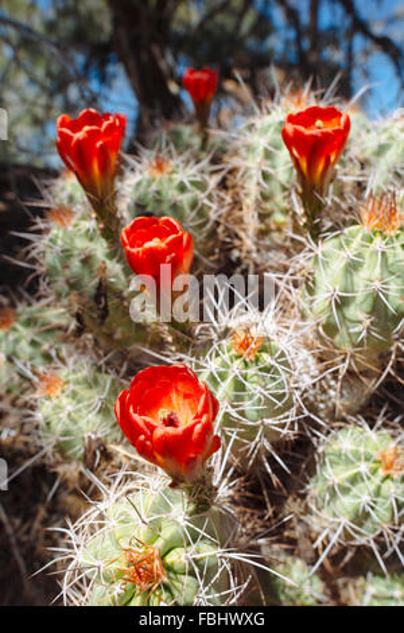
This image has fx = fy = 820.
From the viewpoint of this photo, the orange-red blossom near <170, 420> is 0.330 metres away.
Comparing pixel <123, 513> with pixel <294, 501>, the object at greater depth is pixel <294, 501>.
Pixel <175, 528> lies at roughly 0.343 metres from the camera.
